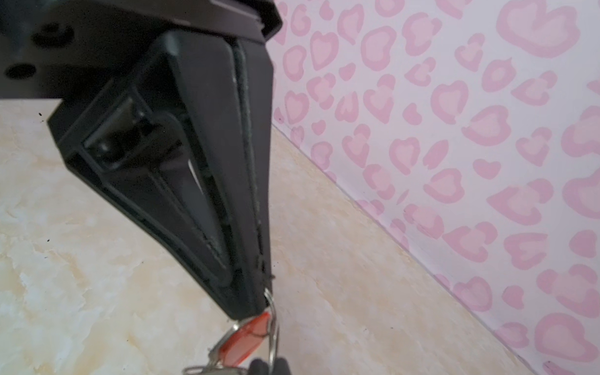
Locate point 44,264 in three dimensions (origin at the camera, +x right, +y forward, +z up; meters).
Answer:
(-0.274, 0.323, -0.077)

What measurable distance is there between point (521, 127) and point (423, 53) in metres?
0.188

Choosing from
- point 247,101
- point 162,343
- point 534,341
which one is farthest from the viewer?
point 534,341

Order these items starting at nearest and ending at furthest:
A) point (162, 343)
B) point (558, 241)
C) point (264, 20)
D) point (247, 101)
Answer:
point (247, 101)
point (264, 20)
point (162, 343)
point (558, 241)

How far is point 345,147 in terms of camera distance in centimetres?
71.3

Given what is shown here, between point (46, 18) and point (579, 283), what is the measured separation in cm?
66.2

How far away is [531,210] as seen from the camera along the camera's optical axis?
537 millimetres

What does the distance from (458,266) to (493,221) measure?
9.8 centimetres

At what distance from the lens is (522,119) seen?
52.6cm

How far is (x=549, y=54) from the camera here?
495mm

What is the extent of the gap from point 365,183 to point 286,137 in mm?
225

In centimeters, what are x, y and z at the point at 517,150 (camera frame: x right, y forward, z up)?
(32.4, 53.5, 5.2)

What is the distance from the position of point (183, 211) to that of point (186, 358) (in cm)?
27.2

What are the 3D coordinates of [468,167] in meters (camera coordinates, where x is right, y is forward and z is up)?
(0.275, 0.578, 0.030)

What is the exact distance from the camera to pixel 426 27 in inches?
22.88

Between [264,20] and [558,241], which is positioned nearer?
[264,20]

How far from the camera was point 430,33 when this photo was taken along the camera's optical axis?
0.579 metres

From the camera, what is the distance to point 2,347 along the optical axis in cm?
25.9

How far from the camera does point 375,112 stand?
65.9 centimetres

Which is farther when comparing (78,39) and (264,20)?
(264,20)

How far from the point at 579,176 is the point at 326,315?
394 millimetres

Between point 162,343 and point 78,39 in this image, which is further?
point 162,343

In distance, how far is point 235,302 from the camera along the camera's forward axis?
0.105 meters
